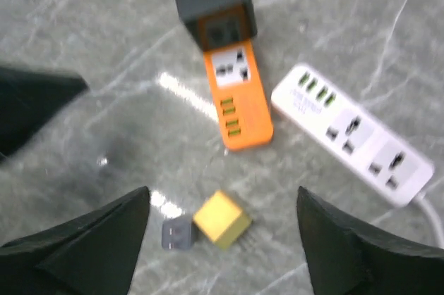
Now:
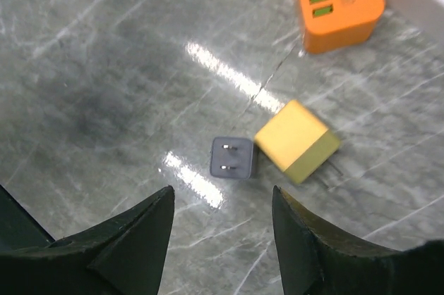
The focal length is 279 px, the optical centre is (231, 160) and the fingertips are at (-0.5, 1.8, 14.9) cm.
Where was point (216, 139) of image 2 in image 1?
[164, 224]
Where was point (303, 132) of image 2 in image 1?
[225, 214]
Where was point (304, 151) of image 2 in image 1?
[226, 228]
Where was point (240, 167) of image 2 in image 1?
[182, 242]
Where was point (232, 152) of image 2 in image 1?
[176, 232]
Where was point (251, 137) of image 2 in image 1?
[189, 220]
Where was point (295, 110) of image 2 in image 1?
[220, 199]
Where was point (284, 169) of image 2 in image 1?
[213, 241]
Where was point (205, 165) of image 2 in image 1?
[158, 240]
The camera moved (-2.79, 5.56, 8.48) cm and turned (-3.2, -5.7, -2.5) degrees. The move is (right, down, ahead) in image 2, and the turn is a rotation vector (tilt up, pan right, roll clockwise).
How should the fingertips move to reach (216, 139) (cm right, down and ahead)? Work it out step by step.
Same point in image 1: (164, 224)
Lens distortion: small
With the camera's turn undone = (164, 224) rotated by (3.2, 5.7, 2.5) degrees = (191, 204)
Disparity in y = 204 − 139 = 65 px
Pixels from centre = 204 − 160 = 44 px
Depth = (focal length × move down − pixels from centre × move ahead) ÷ disparity = (279 × 5.56 − 44 × 8.48) ÷ 65 = (1551.24 − 373.12) ÷ 65 = 1178.12 ÷ 65 = 18.1 cm
Right of the camera = (x − centre x) × depth ÷ focal length = (216 − 231) × 18.1 ÷ 279 = -1.0 cm
Down from the camera = (y − centre y) × depth ÷ focal length = (139 − 160) × 18.1 ÷ 279 = -1.4 cm
Offset = (right, down, depth) − fingertips = (-1.0, -1.4, 18.1) − (-0.5, 1.8, 14.9) = (-0.5, -3.2, 3.2) cm
Between the fingers? no
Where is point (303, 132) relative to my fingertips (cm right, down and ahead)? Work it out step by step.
Same point in image 1: (225, 214)
Lens distortion: small
With the camera's turn undone = (225, 214) rotated by (3.2, 5.7, 2.5) degrees = (251, 198)
Disparity in y = 198 − 132 = 66 px
Pixels from centre = 198 − 160 = 38 px
Depth = (focal length × move down − pixels from centre × move ahead) ÷ disparity = (279 × 5.56 − 38 × 8.48) ÷ 66 = (1551.24 − 322.24) ÷ 66 = 1229 ÷ 66 = 18.6 cm
Right of the camera = (x − centre x) × depth ÷ focal length = (303 − 231) × 18.6 ÷ 279 = 4.8 cm
Down from the camera = (y − centre y) × depth ÷ focal length = (132 − 160) × 18.6 ÷ 279 = -1.9 cm
Offset = (right, down, depth) − fingertips = (4.8, -1.9, 18.6) − (-0.5, 1.8, 14.9) = (5.3, -3.7, 3.7) cm
Between the fingers? no
